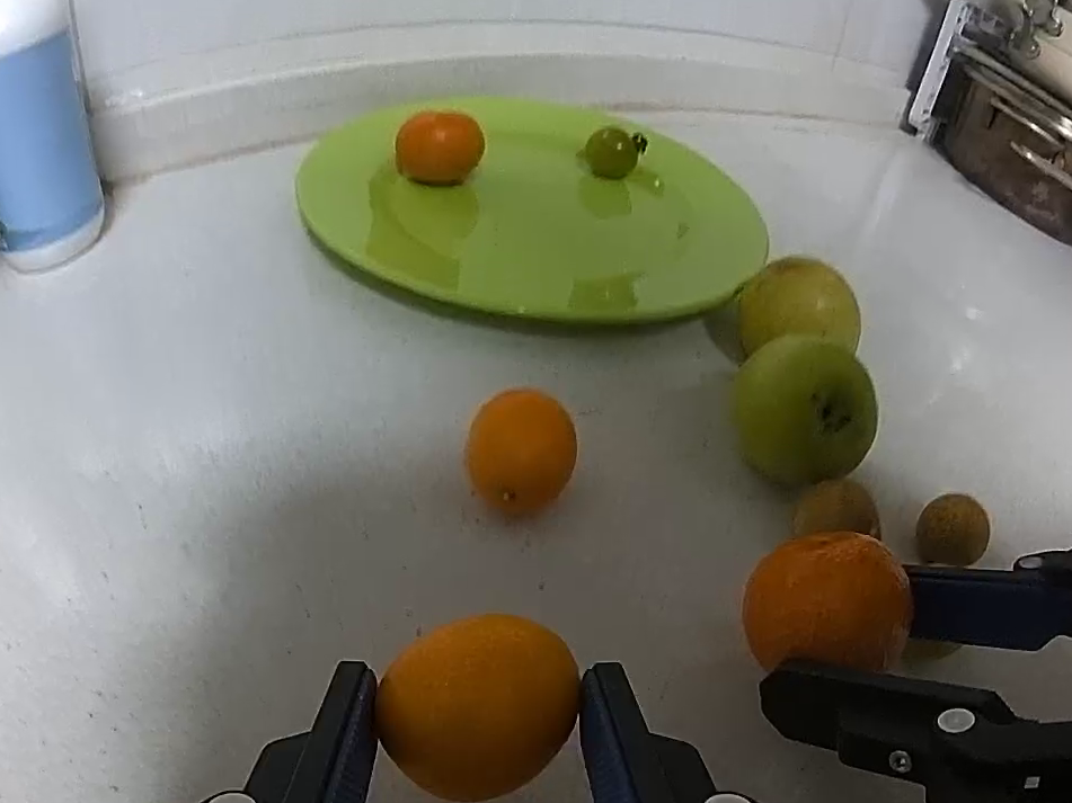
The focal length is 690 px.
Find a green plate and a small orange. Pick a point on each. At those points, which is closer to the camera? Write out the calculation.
Green plate: pixel (545, 241), depth ≈ 29.0 cm
Small orange: pixel (476, 704), depth ≈ 10.9 cm
Depths: 10.9 < 29.0
Closer to the camera: small orange
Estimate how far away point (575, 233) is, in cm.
29.8
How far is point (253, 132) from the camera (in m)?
0.340
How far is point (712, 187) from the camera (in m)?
0.321
